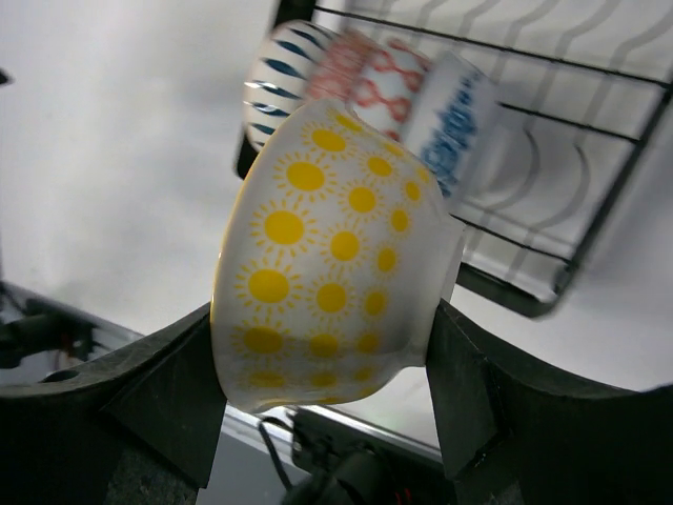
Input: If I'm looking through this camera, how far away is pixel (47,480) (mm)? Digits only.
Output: 58
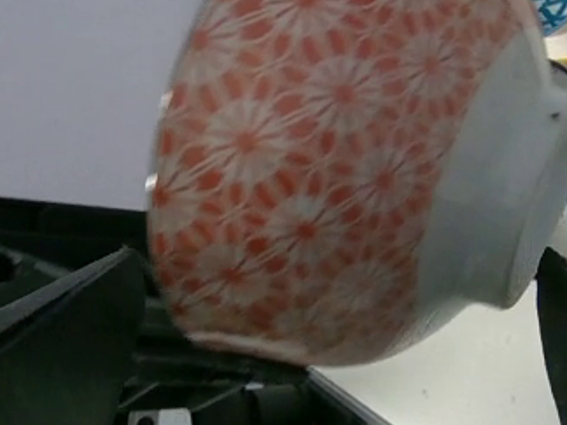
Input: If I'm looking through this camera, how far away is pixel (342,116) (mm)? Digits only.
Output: 110
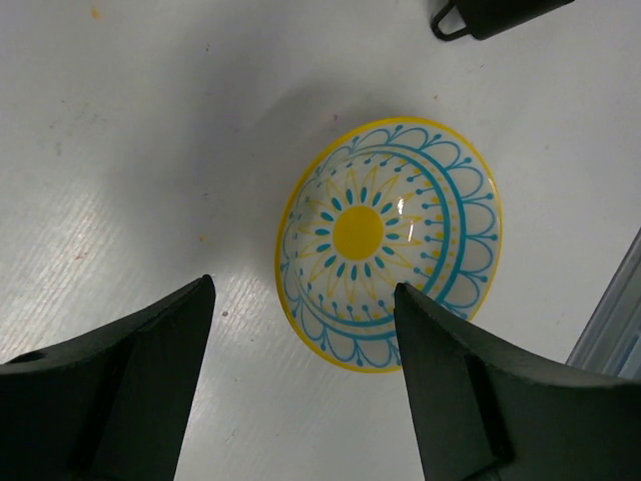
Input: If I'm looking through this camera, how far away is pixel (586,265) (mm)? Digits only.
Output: 315
